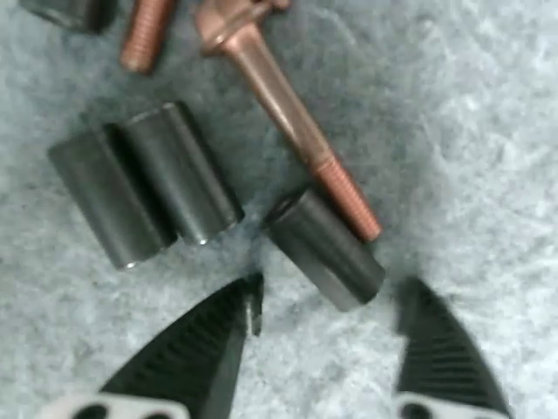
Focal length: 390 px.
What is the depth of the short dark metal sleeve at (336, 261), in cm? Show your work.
True span ~ 3.6 cm
Endpoints: (281, 203), (371, 298)
Span in pixels = sqrt((371 - 281)**2 + (298 - 203)**2) = 131 px
Distance from the camera = focal length * true span / span in pixels = 390 * 3.6 / 131 = 10.7 cm
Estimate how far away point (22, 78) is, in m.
0.098
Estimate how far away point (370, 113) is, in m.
0.108
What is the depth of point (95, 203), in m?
0.095
